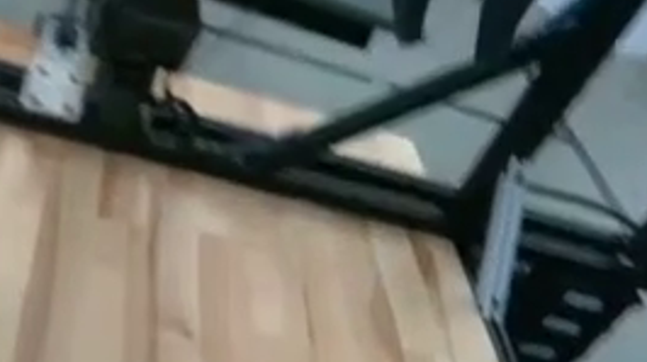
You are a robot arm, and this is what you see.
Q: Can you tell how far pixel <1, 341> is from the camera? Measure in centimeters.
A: 49.4 centimeters
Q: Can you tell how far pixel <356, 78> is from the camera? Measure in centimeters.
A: 266.6 centimeters
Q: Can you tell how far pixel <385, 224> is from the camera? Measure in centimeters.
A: 80.8 centimeters
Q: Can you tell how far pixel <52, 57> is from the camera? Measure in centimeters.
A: 73.6 centimeters
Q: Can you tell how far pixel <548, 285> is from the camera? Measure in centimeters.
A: 85.8 centimeters
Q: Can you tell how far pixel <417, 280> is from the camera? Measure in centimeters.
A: 75.1 centimeters
